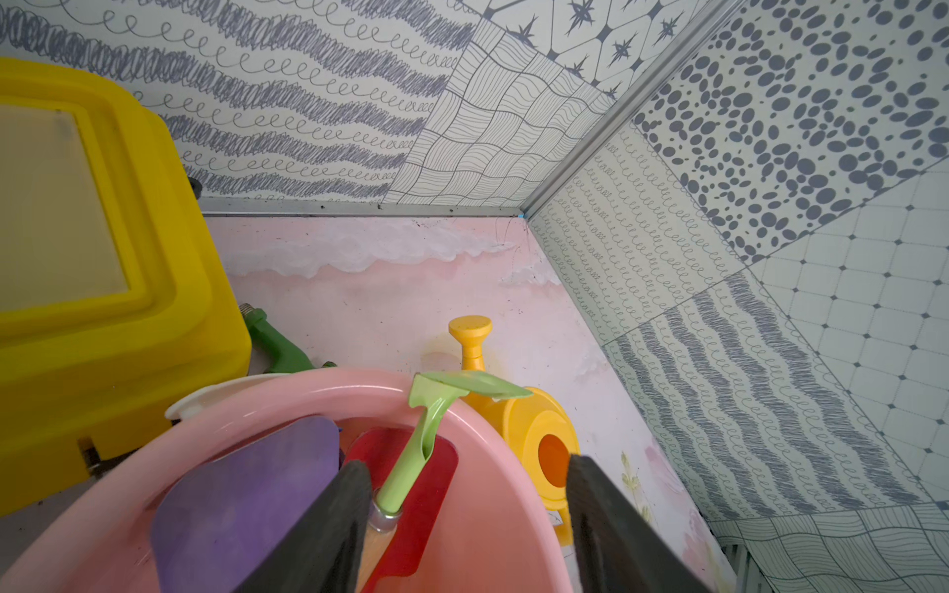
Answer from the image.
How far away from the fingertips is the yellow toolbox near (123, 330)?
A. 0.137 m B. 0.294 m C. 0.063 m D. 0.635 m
A
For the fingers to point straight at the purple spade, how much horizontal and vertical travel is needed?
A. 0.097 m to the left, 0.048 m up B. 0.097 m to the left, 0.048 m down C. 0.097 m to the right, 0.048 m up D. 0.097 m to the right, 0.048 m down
B
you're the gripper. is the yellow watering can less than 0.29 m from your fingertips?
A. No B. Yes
B
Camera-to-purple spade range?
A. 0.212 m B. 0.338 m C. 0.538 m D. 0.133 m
D
